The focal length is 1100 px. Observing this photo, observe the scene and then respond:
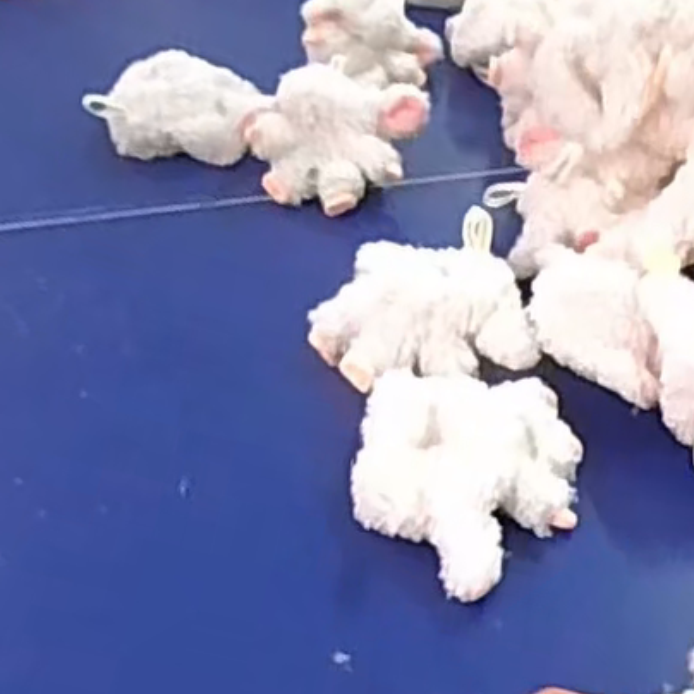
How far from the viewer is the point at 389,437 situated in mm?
561

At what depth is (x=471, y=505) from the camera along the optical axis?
1.718 feet

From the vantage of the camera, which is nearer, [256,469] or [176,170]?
[256,469]

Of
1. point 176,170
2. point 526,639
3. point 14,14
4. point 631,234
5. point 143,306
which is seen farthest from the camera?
point 14,14

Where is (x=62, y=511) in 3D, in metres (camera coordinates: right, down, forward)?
(-0.145, 0.086, 0.586)

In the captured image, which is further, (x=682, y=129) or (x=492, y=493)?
(x=682, y=129)

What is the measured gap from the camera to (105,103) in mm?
839

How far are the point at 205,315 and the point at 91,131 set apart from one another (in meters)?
0.27

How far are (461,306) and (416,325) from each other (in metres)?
0.03

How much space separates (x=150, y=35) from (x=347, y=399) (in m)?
0.54

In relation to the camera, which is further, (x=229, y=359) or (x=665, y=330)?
(x=229, y=359)

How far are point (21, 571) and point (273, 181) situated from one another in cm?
33.6

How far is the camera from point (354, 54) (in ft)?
2.89

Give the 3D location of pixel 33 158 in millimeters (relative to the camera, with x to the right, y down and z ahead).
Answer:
(-231, -139, 875)

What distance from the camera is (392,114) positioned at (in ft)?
2.58

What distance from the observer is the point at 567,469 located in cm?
55.1

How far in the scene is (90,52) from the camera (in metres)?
1.01

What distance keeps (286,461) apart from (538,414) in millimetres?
135

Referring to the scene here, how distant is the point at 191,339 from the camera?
0.67m

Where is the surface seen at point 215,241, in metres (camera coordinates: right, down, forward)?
(-0.085, -0.068, 0.751)

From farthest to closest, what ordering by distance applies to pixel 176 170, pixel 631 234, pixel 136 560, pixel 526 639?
pixel 176 170
pixel 631 234
pixel 136 560
pixel 526 639

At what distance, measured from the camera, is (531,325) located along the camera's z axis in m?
0.62

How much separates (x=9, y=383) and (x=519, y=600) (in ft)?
1.08
